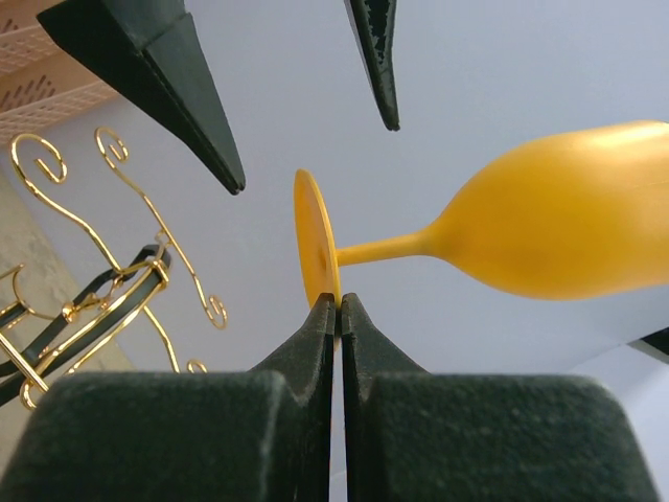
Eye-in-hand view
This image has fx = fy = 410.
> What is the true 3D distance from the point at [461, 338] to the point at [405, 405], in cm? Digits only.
88.0
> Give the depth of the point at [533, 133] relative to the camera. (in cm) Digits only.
75.8
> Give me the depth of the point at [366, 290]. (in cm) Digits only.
79.7
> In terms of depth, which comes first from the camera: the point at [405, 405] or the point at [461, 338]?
point at [405, 405]
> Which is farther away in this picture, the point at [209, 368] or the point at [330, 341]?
point at [209, 368]
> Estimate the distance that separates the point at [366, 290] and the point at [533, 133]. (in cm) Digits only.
42.9
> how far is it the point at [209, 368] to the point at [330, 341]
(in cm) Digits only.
74.7
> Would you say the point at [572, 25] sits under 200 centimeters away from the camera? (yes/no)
Yes
